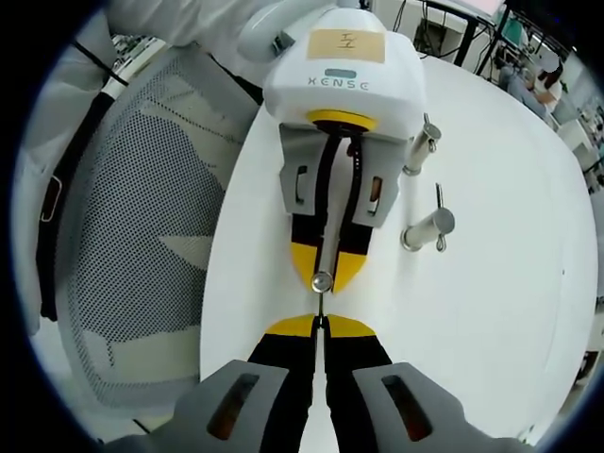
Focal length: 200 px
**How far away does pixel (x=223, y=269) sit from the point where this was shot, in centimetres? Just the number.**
18.7

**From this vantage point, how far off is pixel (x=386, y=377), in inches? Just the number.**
1.9

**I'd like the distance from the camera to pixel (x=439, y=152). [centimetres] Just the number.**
20.3

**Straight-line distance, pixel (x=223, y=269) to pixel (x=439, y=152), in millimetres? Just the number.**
287

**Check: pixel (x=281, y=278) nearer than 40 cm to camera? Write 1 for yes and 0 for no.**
1

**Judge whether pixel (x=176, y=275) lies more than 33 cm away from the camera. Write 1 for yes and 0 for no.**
0

